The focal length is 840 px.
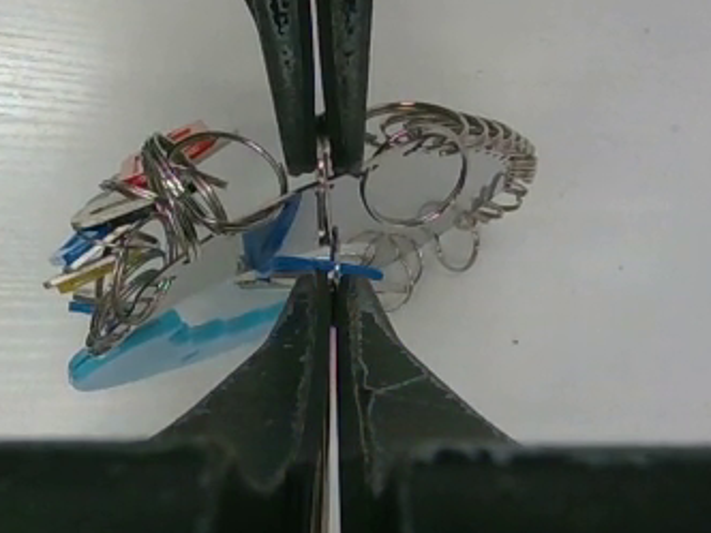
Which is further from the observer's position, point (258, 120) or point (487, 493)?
point (258, 120)

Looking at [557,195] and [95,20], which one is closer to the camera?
[95,20]

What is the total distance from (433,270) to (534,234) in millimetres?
44

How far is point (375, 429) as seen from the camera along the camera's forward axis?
0.270 feet

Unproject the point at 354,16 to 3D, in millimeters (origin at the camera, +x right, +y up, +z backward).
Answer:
(0, 37, -122)

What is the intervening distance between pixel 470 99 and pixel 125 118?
130 mm

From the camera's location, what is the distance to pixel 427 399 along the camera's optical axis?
0.300 feet

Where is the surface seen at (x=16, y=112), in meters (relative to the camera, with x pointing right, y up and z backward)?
(-0.114, 0.052, -0.275)

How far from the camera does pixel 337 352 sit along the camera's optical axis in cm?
10.9

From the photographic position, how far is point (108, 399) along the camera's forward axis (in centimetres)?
27.9

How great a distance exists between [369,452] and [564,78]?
28.7 cm

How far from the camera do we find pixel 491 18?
1.070 feet

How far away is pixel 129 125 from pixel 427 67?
11.4 cm

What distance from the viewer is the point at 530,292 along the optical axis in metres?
0.324

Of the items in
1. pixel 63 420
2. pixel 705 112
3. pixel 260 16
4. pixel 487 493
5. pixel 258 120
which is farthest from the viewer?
pixel 705 112

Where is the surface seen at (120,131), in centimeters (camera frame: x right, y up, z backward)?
(-8.1, 4.7, -28.4)

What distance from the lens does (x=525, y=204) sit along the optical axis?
32.5 centimetres

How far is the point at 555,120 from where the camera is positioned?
1.087ft

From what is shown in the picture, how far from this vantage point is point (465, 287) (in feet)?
1.038

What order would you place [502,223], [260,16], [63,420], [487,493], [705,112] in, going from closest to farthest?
[487,493]
[260,16]
[63,420]
[502,223]
[705,112]

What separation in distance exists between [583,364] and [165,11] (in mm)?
205

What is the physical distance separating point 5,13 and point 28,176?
0.186 feet
